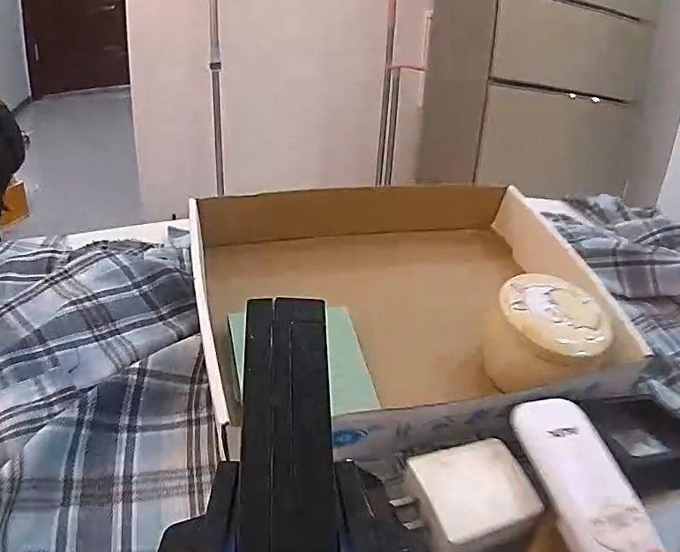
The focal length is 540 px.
What's the camera depth reading for the shallow open cardboard box @ (357, 236), in m? Round it. Tell me briefly.
Answer: Estimated at 0.4 m.
What's the camera depth reading for the spot at (219, 41), in m? Round it. Tell me briefly.
Answer: Estimated at 1.5 m.
What's the camera depth reading for the spot at (102, 175), in m? Round it. Tell me briefly.
Answer: Estimated at 2.4 m.
What's the camera depth reading for the spot at (522, 151), in m? Round it. Tell me briefly.
Answer: Estimated at 1.4 m.
